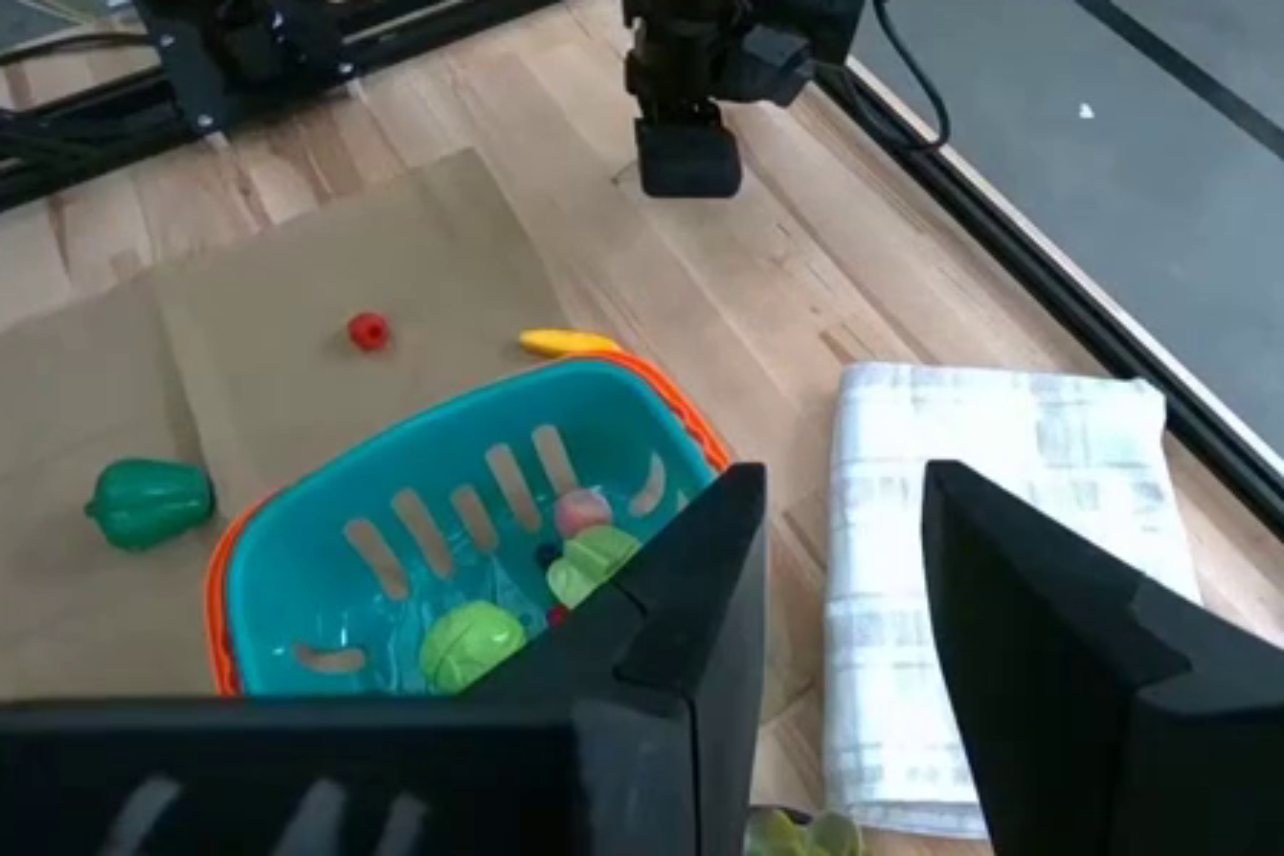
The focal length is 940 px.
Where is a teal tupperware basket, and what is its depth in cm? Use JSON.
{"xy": [409, 529], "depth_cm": 50.2}
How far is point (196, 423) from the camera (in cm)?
56.7
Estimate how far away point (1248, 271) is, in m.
1.851
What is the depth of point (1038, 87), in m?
2.165
